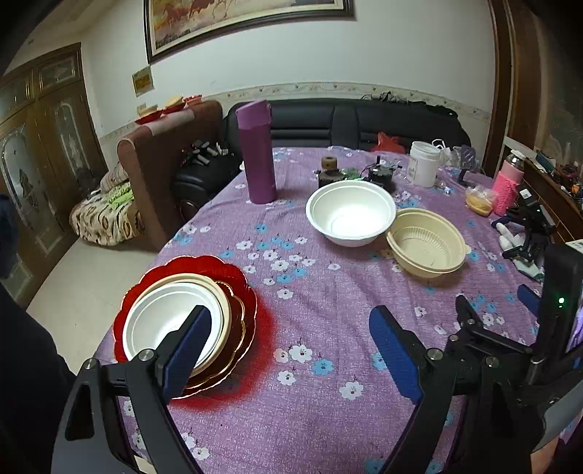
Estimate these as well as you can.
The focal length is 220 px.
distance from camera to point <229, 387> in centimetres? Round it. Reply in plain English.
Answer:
I'd estimate 21cm.
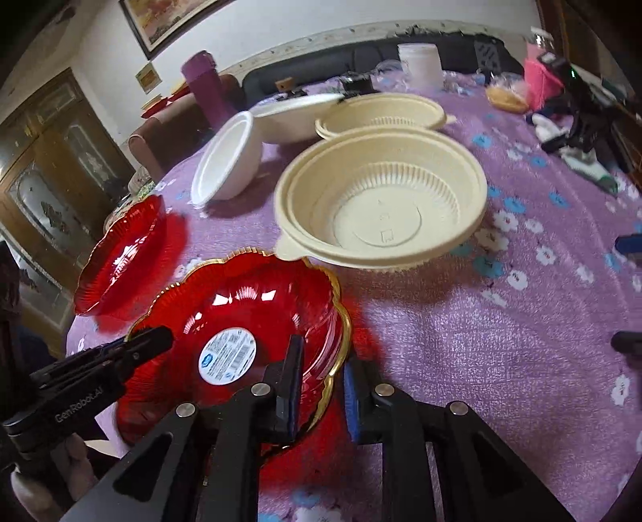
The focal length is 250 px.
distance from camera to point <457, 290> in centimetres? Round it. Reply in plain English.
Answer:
I'd estimate 14cm.
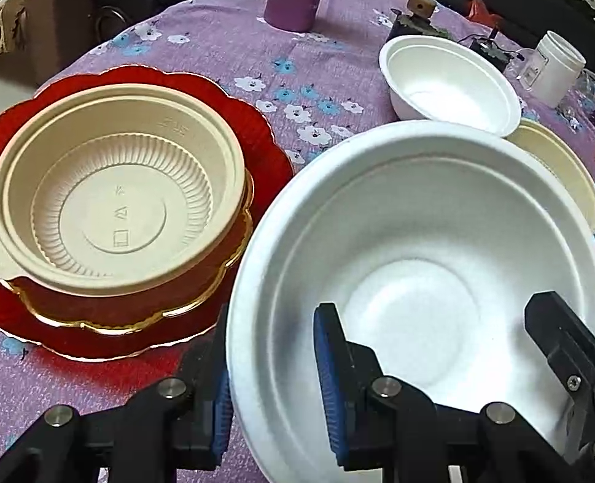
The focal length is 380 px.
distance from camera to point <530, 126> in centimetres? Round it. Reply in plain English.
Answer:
I'd estimate 34cm.
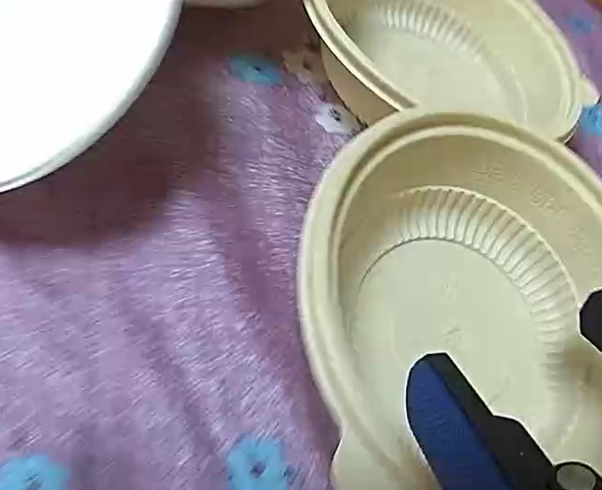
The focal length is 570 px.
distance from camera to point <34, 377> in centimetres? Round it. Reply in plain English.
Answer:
I'd estimate 16cm.
